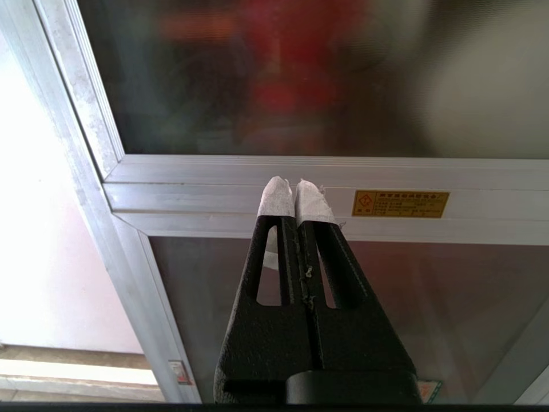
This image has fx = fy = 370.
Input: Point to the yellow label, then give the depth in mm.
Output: (399, 204), 365 millimetres
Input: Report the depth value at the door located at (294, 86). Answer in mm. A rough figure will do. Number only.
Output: 319
